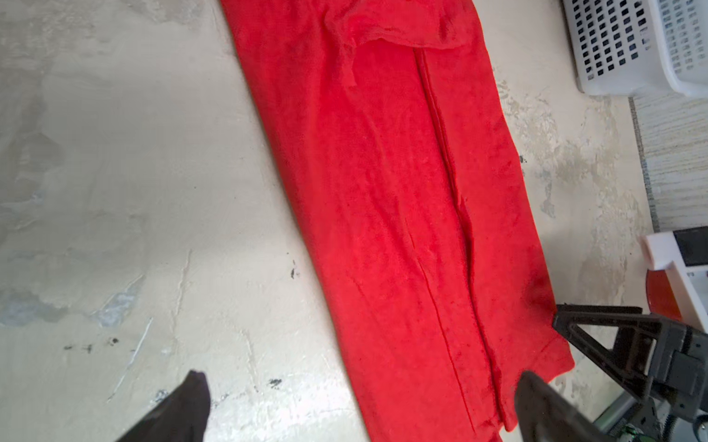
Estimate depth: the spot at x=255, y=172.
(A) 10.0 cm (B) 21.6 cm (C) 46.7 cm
(B) 21.6 cm
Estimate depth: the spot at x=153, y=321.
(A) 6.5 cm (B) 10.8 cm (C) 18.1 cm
(C) 18.1 cm
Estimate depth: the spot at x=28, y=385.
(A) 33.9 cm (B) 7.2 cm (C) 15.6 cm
(C) 15.6 cm
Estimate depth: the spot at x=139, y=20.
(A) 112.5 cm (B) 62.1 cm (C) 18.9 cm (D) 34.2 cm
(C) 18.9 cm
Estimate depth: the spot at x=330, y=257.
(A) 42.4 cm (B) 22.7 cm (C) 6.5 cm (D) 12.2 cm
(B) 22.7 cm
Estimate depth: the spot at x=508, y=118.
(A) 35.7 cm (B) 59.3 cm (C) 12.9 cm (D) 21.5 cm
(A) 35.7 cm
